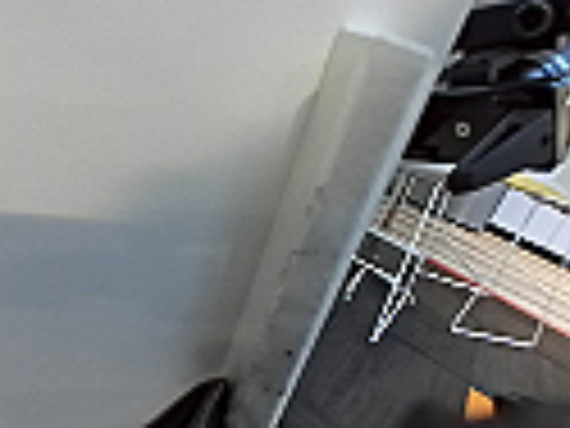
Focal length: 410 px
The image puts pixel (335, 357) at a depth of 1.6m.
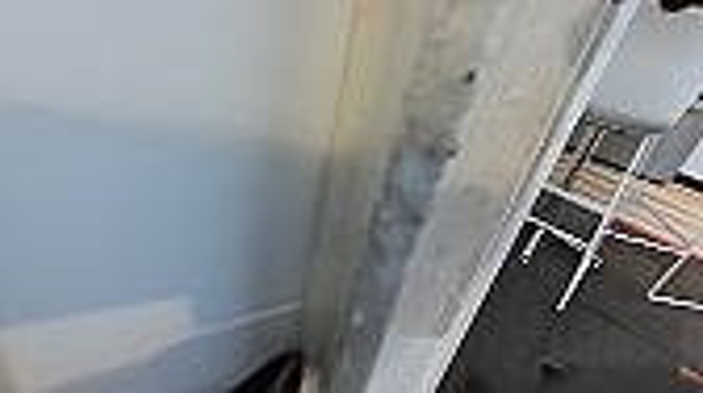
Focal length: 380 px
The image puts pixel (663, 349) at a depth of 1.5m.
